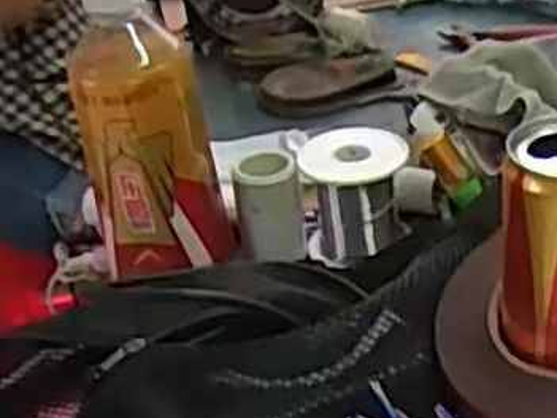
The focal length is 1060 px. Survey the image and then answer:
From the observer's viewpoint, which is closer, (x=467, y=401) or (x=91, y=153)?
(x=467, y=401)

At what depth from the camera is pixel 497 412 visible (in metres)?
0.451

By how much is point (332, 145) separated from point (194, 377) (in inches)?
8.39

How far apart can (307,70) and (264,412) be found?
0.470 m

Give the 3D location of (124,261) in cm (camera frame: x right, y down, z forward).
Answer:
(-8.9, 3.1, 63.5)

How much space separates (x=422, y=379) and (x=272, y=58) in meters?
0.487

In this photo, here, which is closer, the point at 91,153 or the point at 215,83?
the point at 91,153

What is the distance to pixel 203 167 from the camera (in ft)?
2.181

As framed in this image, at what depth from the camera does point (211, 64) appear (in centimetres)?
96.1

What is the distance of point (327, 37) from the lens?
929 mm

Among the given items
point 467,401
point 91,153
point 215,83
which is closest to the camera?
point 467,401

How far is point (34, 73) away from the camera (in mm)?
1258

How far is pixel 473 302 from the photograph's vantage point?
1.577 feet

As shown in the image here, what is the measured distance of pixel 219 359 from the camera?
0.478 metres

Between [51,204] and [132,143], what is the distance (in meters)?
0.680

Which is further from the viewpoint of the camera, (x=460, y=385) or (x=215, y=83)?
(x=215, y=83)

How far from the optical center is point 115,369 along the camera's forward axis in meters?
0.490

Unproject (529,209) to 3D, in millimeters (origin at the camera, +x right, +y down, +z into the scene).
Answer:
(102, 0, 430)

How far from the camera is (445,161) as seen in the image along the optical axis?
604 mm

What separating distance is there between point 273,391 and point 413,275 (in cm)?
8.8

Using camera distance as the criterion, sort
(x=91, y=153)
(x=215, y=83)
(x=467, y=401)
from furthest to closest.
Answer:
(x=215, y=83), (x=91, y=153), (x=467, y=401)

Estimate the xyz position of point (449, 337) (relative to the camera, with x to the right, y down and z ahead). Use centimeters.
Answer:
(7.8, 5.8, 47.7)

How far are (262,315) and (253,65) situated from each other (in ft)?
1.545
